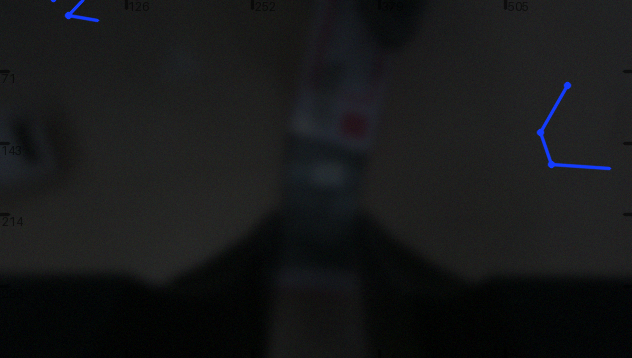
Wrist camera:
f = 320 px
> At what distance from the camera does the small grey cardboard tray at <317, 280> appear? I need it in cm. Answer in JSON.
{"result_cm": 14.6}
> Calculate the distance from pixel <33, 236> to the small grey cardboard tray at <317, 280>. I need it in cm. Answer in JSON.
{"result_cm": 13.1}
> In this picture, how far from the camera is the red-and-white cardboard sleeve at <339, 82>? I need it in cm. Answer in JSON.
{"result_cm": 13.5}
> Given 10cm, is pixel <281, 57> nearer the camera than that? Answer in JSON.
{"result": false}
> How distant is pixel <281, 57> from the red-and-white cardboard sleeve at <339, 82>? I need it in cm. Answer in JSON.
{"result_cm": 3.4}
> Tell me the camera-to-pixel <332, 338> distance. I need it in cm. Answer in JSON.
{"result_cm": 16.0}
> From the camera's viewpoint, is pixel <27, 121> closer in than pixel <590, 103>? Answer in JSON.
{"result": true}
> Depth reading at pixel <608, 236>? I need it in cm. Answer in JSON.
{"result_cm": 16.7}
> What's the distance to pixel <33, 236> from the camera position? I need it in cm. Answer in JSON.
{"result_cm": 14.6}
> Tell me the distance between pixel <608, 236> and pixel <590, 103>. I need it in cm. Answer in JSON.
{"result_cm": 7.0}
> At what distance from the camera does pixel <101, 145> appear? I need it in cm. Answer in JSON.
{"result_cm": 14.6}
